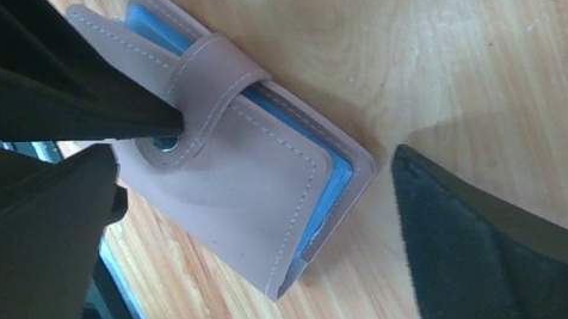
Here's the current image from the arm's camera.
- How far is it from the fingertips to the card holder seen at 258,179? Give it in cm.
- approximately 1.3 cm
